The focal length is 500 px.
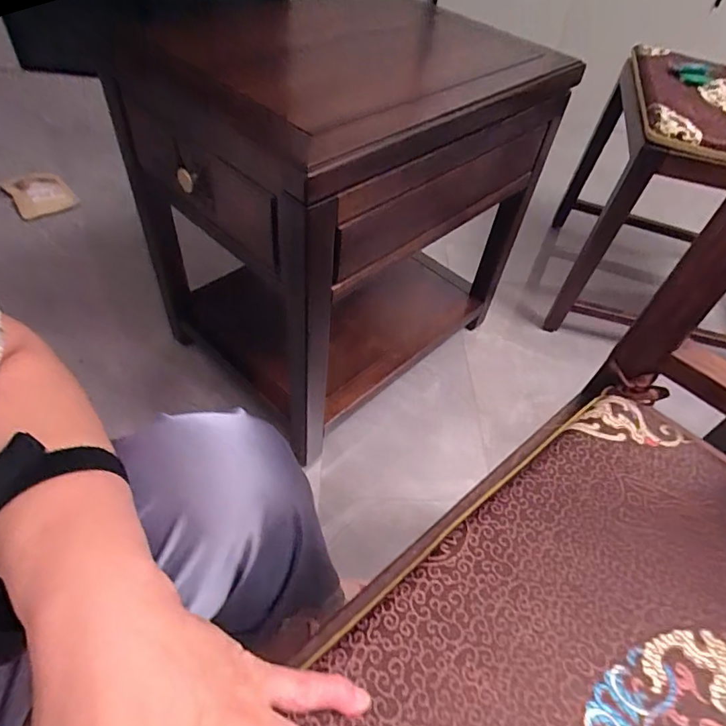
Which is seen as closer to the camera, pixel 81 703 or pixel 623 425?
pixel 81 703

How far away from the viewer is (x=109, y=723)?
0.634 ft

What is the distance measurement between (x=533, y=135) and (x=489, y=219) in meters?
0.525

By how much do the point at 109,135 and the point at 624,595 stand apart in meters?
1.773

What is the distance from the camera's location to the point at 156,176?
2.175 feet

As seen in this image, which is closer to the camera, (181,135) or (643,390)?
(643,390)

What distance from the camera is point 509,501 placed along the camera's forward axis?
0.340 metres

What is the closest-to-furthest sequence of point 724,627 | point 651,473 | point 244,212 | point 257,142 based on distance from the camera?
1. point 724,627
2. point 651,473
3. point 257,142
4. point 244,212

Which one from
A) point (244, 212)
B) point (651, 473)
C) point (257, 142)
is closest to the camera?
point (651, 473)

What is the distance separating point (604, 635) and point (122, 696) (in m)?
0.254

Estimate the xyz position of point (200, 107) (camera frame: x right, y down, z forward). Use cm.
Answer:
(-16.7, -26.4, 51.2)

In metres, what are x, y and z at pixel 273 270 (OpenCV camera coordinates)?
(-0.107, -0.111, 0.594)

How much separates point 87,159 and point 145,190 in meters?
1.086

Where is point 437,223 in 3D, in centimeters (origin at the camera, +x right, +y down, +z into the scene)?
(10.4, -19.2, 67.8)

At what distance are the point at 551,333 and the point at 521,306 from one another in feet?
0.954

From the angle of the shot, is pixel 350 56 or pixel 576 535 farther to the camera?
pixel 350 56

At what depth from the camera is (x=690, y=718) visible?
26.7 centimetres

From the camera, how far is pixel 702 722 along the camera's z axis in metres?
0.267

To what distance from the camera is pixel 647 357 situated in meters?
0.404

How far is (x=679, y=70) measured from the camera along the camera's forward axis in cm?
100.9

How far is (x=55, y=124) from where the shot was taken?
5.034 ft

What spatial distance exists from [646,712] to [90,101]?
1854 mm

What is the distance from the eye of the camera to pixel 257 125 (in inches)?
18.81
